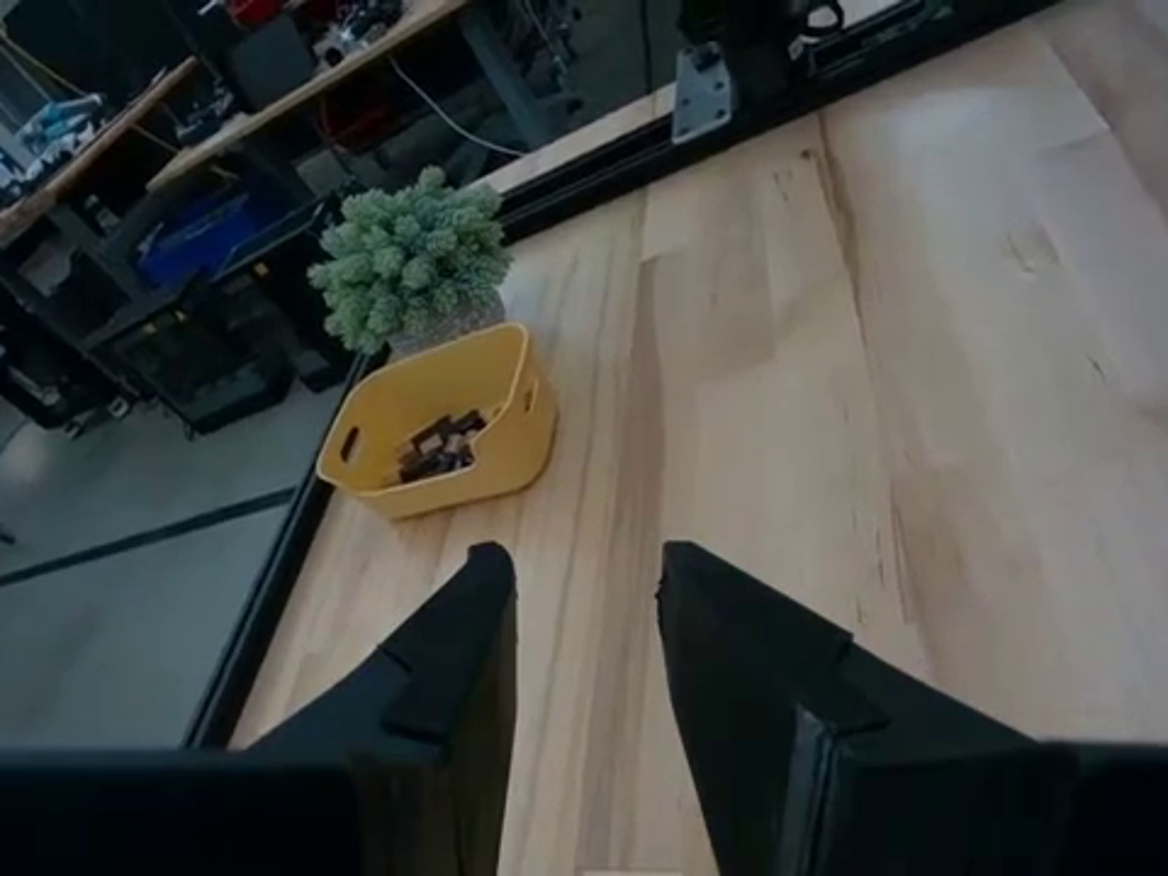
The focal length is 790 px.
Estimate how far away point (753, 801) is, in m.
0.07
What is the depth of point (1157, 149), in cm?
38.9
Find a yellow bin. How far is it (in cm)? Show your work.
Position in the image: (478, 373)
Edge pixels: (322, 477), (550, 390)
Size in the image = sqrt((550 - 322)^2 + (477 - 390)^2) = 244 px
Physical size ≈ 16.2 cm
Depth = focal length * physical size / size in the image = 790 * 16.2 / 244 = 52.5 cm
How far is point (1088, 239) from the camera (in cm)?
37.6
